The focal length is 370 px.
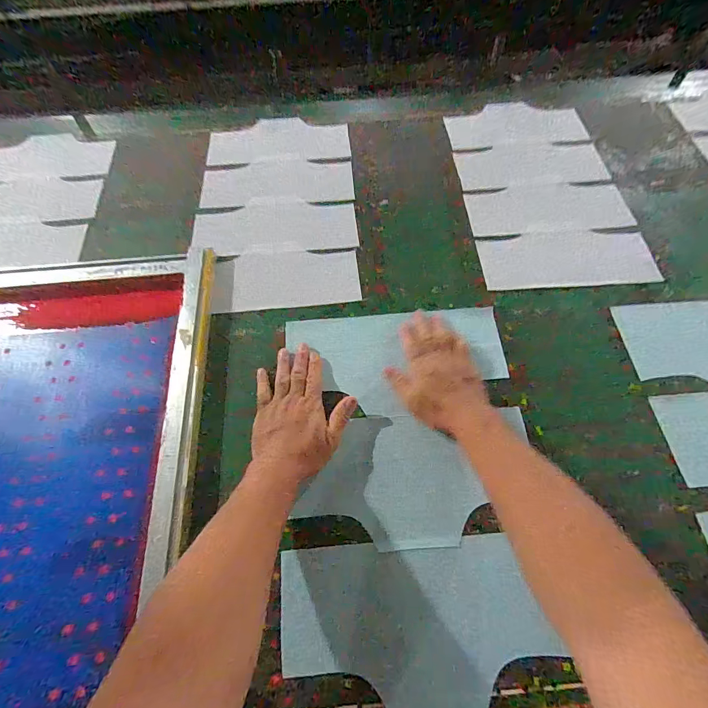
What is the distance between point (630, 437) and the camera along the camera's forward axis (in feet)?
1.69

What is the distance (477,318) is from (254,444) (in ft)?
1.26

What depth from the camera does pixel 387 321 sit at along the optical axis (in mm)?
588

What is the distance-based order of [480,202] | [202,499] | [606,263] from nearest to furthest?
[202,499], [606,263], [480,202]

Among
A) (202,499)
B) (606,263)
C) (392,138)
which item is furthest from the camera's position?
(392,138)

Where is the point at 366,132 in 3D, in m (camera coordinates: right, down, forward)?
(0.026, -0.474, 0.793)

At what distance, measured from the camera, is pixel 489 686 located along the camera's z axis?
38.8 cm

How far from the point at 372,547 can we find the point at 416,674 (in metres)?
0.13

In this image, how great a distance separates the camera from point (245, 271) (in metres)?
0.63

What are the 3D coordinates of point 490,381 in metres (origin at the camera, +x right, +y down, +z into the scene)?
(0.195, 0.040, 0.529)

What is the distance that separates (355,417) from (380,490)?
102mm

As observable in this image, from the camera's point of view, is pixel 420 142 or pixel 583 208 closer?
pixel 583 208

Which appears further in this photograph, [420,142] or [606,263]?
[420,142]

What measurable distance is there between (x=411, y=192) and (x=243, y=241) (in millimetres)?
335

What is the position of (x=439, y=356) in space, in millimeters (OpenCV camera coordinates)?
(123, 4, 533)

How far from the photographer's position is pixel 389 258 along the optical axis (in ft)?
2.12

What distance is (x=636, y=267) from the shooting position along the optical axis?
62.8cm

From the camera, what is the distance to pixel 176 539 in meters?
0.43

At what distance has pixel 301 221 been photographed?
27.42 inches

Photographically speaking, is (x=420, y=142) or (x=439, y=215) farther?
(x=420, y=142)

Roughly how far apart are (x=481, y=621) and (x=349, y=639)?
14.9 centimetres

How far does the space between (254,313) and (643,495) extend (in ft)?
2.02

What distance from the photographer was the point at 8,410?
0.55 m
